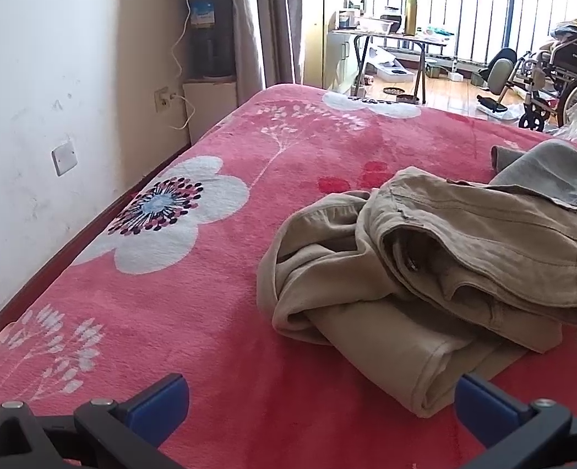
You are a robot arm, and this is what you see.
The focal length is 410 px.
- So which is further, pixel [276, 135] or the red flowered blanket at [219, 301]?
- Pixel [276, 135]
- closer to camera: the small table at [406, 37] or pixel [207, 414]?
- Pixel [207, 414]
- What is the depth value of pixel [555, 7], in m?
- Roughly 2.260 m
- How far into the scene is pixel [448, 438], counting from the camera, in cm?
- Roughly 23.8 cm
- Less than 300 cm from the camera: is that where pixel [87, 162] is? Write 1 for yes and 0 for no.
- 1
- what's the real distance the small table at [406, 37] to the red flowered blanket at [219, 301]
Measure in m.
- Roughly 1.886 m
